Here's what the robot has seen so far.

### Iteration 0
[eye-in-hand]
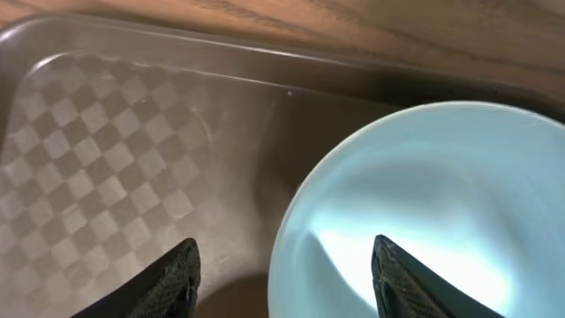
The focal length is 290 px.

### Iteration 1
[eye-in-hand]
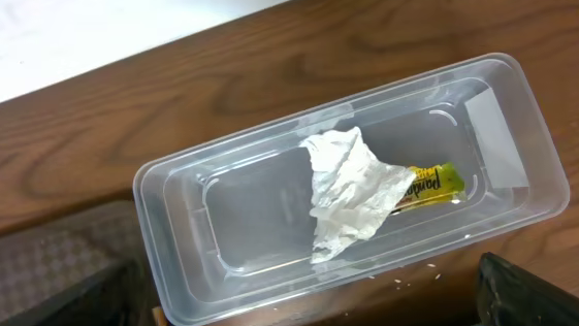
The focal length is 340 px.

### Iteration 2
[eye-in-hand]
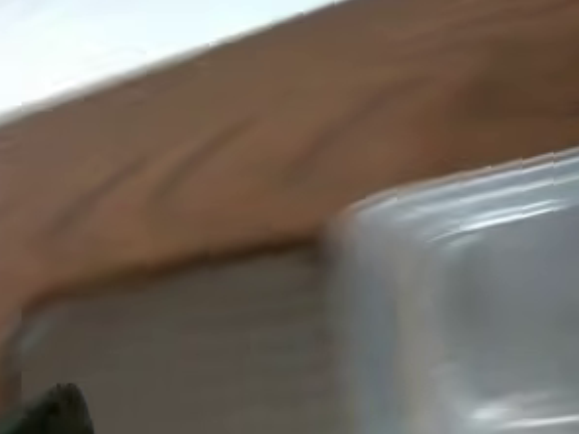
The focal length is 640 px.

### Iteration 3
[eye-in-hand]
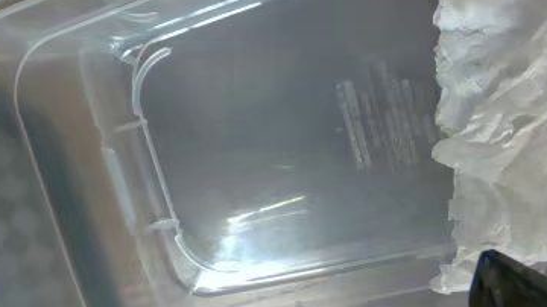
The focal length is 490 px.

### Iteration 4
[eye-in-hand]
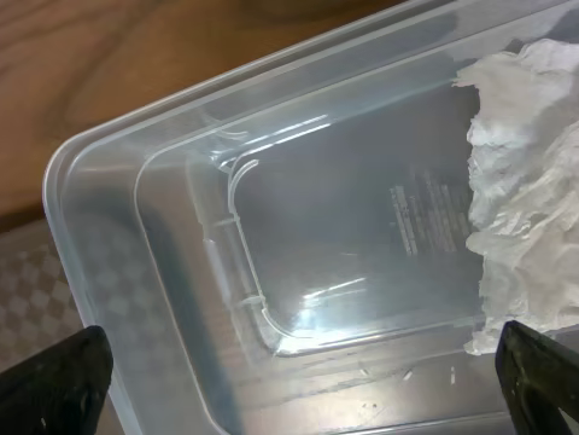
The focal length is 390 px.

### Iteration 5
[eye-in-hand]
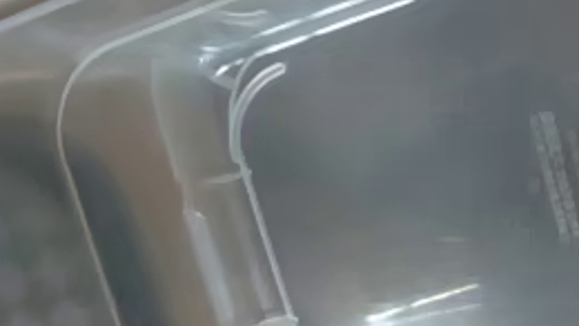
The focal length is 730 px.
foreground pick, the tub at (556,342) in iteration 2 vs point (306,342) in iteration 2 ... The tub at (556,342) in iteration 2
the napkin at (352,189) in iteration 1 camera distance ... 0.319 m
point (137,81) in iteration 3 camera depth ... 0.207 m
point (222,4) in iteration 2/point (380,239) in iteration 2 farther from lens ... Point (222,4) in iteration 2
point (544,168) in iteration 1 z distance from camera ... 0.251 m
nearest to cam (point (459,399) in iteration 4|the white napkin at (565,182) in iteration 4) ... The white napkin at (565,182) in iteration 4
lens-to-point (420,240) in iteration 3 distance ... 0.212 m
